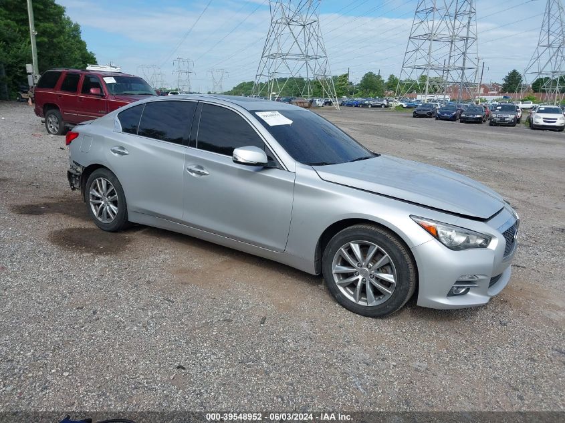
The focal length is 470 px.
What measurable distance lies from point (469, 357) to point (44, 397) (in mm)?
2759

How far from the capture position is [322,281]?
441cm

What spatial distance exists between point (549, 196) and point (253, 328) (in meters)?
7.78

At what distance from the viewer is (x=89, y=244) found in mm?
5105

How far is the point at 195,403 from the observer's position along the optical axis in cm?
269

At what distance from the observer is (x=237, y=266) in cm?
468

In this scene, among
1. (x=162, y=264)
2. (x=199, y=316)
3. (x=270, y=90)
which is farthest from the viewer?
(x=270, y=90)

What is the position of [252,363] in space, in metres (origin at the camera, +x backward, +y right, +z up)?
(-3.10, -0.20, -1.01)

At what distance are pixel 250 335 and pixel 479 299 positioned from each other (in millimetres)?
1753

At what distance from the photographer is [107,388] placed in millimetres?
2773

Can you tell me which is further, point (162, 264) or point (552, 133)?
point (552, 133)

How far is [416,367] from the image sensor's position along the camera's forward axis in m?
3.16

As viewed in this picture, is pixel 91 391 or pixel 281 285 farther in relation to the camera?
pixel 281 285

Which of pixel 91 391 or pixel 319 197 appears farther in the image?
pixel 319 197

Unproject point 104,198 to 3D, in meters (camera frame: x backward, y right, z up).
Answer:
(-5.39, -2.05, 0.15)

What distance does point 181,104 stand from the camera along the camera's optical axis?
4945mm

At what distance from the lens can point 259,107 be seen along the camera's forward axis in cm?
471

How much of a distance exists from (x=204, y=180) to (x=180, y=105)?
100cm

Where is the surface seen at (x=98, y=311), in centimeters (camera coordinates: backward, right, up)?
(-368, -145, -78)

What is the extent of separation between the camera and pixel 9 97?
34.0m

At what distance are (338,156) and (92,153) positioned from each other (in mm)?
2872

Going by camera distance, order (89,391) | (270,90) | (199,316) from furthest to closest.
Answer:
(270,90)
(199,316)
(89,391)

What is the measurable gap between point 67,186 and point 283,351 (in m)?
5.93
